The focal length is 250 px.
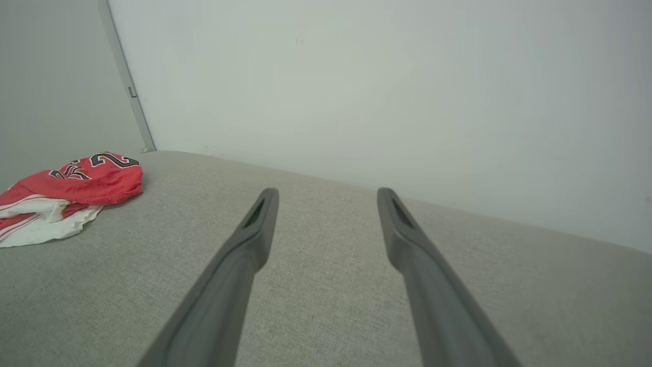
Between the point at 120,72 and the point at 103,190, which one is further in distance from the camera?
the point at 120,72

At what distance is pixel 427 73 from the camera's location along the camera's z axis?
48.8 cm

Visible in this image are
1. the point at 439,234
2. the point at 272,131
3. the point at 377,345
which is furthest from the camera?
the point at 272,131

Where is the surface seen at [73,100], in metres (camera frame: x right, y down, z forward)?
(-0.732, -0.234, 0.692)

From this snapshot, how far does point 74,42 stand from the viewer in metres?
0.662

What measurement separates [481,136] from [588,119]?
0.566 ft

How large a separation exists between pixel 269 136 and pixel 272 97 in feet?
0.365

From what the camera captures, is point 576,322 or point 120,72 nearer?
point 576,322

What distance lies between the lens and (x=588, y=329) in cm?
22.3

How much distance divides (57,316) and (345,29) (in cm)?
61.6

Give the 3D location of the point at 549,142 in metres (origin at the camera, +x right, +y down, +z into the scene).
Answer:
(0.429, -0.072, 0.455)

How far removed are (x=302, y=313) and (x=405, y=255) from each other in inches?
7.68

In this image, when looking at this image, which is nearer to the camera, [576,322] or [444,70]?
[576,322]

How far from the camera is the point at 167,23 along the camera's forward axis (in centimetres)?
67.5

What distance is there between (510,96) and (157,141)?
1.087 meters

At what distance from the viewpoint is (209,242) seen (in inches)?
12.51

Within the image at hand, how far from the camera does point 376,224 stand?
1.181 feet

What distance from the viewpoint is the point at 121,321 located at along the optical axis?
9.08 inches

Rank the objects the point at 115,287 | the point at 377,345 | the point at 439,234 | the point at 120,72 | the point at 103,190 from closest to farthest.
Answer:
the point at 377,345, the point at 115,287, the point at 439,234, the point at 103,190, the point at 120,72

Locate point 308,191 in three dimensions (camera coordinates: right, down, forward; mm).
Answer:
(-27, 19, 438)

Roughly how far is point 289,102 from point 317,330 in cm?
53.5

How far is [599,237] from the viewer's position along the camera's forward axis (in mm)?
485

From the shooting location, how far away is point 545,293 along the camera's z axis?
0.849ft
